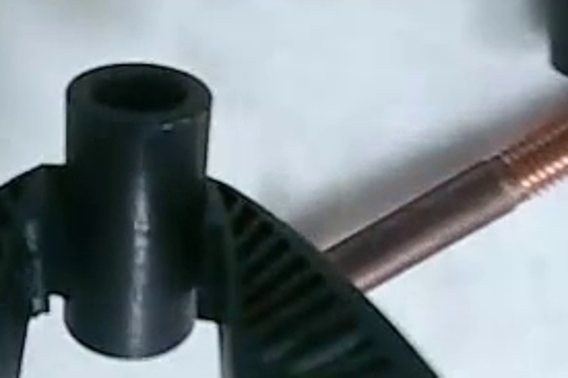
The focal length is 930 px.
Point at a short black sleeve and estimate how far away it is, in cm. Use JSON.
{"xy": [137, 122], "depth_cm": 11.6}
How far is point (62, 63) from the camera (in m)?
0.156
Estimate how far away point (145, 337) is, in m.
0.128
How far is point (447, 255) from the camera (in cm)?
17.0
